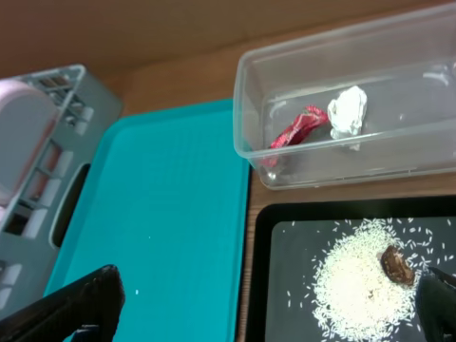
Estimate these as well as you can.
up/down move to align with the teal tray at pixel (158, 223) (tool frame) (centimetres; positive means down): 20
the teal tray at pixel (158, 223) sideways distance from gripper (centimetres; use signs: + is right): -17
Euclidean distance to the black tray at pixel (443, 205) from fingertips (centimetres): 33
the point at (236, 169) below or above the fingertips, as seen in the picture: above
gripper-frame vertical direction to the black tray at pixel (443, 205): down
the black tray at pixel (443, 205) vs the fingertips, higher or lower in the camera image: higher
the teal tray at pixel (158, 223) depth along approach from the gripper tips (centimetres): 32
